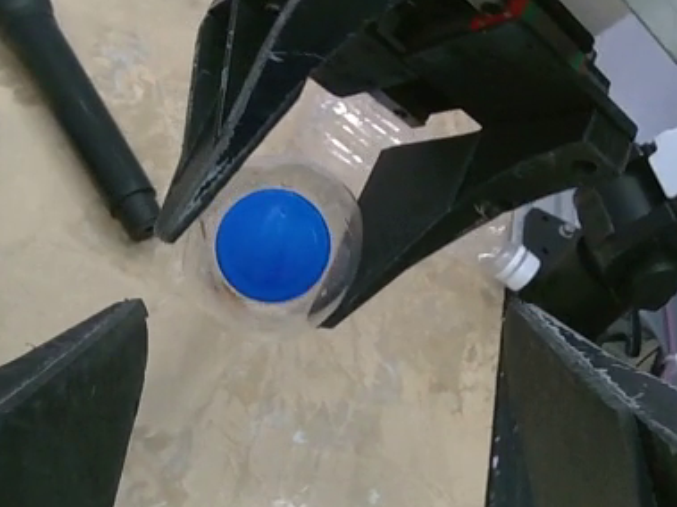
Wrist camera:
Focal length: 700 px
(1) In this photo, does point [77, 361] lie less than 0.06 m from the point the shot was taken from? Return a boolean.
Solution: false
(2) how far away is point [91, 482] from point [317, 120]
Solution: Roughly 43.9 cm in a straight line.
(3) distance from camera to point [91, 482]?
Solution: Around 12.0 cm.
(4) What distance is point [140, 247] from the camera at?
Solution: Estimated at 43.6 cm.
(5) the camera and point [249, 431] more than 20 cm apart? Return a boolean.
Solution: true
